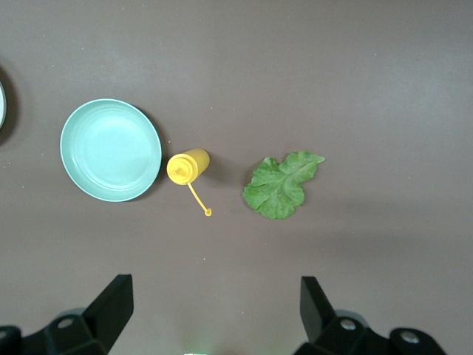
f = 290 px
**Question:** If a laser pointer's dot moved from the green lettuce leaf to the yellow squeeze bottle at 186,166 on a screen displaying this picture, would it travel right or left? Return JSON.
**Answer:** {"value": "left"}

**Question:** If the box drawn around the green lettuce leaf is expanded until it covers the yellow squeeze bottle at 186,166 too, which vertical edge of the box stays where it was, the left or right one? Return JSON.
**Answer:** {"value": "right"}

